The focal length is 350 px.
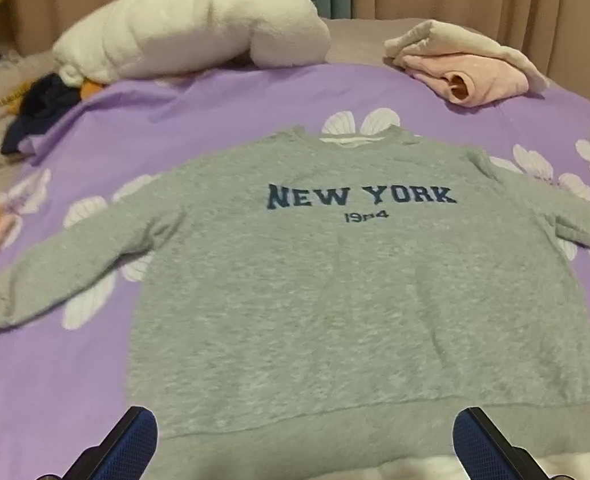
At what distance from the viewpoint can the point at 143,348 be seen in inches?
10.15

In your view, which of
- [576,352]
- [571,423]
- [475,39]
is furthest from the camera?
[475,39]

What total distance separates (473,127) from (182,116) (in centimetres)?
49.6

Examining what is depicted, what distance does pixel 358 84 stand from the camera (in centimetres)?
58.6

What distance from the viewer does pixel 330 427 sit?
0.190 meters

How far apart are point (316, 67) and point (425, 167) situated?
0.297 m

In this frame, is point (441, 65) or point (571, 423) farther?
point (441, 65)

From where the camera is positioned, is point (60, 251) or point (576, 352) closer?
point (576, 352)

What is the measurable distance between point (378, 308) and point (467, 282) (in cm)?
8.7

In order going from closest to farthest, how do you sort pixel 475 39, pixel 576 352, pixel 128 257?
pixel 576 352
pixel 128 257
pixel 475 39

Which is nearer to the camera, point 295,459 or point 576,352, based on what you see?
point 295,459

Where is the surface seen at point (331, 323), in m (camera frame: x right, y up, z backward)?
(0.027, -0.061, -0.253)

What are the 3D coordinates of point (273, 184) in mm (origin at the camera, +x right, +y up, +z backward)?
(-25, 66, -412)

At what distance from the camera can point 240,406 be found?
0.205 m

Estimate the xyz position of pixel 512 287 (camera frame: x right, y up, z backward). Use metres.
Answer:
(0.194, -0.034, -0.269)

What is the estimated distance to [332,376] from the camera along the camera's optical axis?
216 mm

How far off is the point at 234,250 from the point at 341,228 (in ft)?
0.356

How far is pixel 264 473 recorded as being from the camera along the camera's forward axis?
168 millimetres

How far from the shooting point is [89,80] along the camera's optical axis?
577mm

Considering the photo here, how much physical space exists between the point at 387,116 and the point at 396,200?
0.221 meters

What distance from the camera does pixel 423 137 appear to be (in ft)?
1.687

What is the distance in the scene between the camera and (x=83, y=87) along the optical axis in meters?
0.577

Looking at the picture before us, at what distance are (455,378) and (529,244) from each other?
0.655 ft
